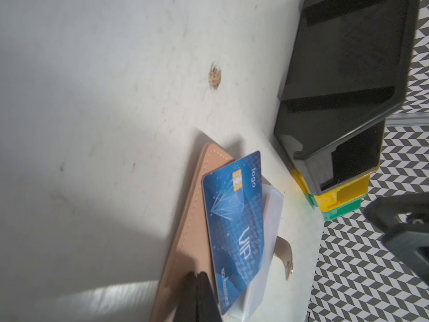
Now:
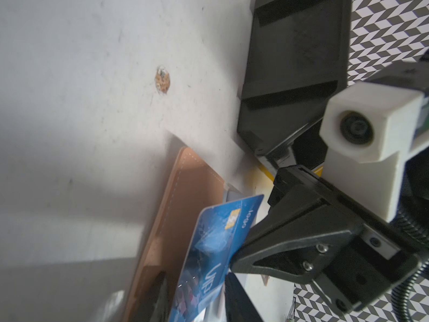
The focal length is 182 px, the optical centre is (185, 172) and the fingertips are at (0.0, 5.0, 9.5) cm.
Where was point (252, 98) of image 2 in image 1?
[292, 100]
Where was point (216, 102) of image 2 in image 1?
[258, 101]
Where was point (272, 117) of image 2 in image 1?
[313, 121]
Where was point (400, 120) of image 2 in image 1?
out of view
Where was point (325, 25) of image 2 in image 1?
[383, 26]
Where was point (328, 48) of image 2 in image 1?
[382, 51]
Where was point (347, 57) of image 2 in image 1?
[409, 61]
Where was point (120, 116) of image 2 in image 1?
[177, 108]
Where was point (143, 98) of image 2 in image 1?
[197, 92]
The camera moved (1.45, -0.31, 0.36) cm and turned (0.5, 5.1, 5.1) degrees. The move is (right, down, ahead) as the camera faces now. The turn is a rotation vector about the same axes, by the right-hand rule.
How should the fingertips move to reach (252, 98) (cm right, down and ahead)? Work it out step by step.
Same point in image 1: (292, 100)
Lens distortion: small
Corrected for the turn = (292, 100) rotated by (-0.5, -5.1, -5.1) degrees = (265, 97)
Parallax in x = 265 - 252 = 13 px
Pixels from centre = 265 - 185 = 80 px
Depth = (focal length · move right - pixels from centre · move ahead) / parallax = (182 · 1.45 - 80 · 0.36) / 13 = (263.9 - 28.8) / 13 = 235.1 / 13 = 18.1 cm
Right of the camera ≈ 6.6 cm
Down from the camera ≈ -6.9 cm
From the fingertips = (right, down, depth) - fingertips = (6.6, -6.9, 18.1) - (0.0, 5.0, 9.5) = (6.6, -11.9, 8.6) cm
Would closing now pinch that exact spot? no
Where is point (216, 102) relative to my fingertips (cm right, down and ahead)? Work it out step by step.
Same point in image 1: (258, 101)
Lens distortion: small
Corrected for the turn = (258, 101) rotated by (-0.5, -5.1, -5.1) degrees = (233, 100)
Parallax in x = 233 - 216 = 17 px
Pixels from centre = 233 - 185 = 48 px
Depth = (focal length · move right - pixels from centre · move ahead) / parallax = (182 · 1.45 - 48 · 0.36) / 17 = (263.9 - 17.28) / 17 = 246.62 / 17 = 14.5 cm
Right of the camera ≈ 2.4 cm
Down from the camera ≈ -5.3 cm
From the fingertips = (right, down, depth) - fingertips = (2.4, -5.3, 14.5) - (0.0, 5.0, 9.5) = (2.4, -10.3, 5.0) cm
Would closing now pinch that exact spot? no
